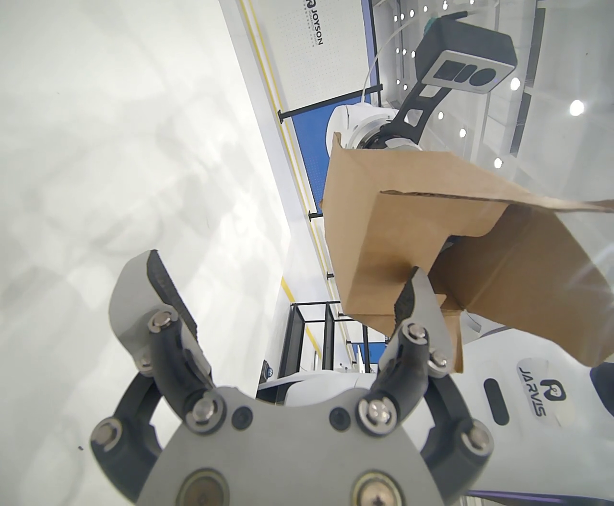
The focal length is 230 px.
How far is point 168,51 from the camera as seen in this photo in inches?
10.75

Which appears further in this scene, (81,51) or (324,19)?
(324,19)

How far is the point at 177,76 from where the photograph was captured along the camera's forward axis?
289 mm

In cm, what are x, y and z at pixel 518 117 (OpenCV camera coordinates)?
(356.9, -222.1, 332.8)

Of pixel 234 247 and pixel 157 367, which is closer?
pixel 157 367

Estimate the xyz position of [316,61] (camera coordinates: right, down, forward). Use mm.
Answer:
(240, -2001, 2264)

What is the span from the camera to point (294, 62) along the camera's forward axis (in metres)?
2.312

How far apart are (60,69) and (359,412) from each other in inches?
11.39

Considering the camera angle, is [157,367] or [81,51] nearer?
[157,367]

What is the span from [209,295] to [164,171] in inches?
6.61

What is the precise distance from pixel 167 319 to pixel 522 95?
5.263 metres

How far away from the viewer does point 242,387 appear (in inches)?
15.16

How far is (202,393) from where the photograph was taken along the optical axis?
63mm

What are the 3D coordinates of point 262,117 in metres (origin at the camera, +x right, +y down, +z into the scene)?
(-0.308, -1.393, 2.260)

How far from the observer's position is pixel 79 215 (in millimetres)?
171

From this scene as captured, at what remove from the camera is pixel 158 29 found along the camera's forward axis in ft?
0.843

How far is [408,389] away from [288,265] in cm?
239.2

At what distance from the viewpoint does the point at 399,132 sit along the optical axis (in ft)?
0.801

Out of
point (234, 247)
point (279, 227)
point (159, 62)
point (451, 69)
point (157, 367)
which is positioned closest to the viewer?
point (157, 367)

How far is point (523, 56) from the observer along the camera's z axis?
2.862 metres

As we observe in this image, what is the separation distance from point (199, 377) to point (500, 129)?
5598 mm

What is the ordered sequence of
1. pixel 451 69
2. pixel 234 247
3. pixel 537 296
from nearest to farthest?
pixel 537 296 → pixel 451 69 → pixel 234 247

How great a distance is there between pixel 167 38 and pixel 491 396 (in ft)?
2.282
